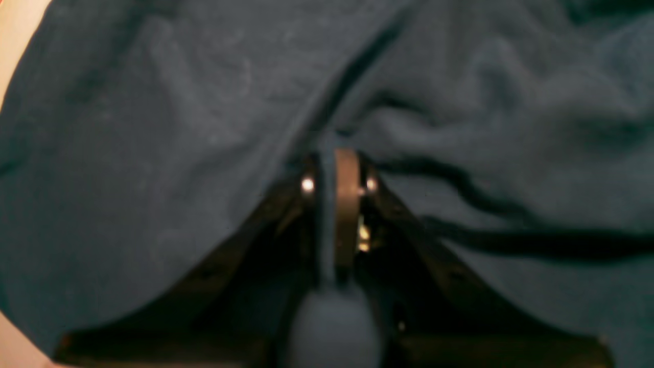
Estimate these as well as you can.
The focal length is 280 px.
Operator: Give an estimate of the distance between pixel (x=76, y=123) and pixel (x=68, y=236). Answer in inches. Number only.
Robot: 2.2
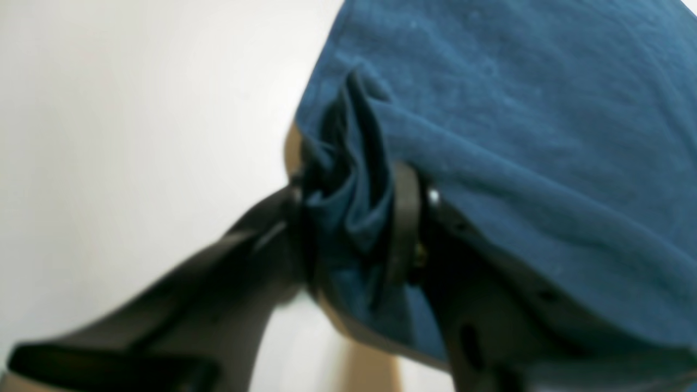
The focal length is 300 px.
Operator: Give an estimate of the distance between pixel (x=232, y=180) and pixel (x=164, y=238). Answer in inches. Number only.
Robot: 1.2
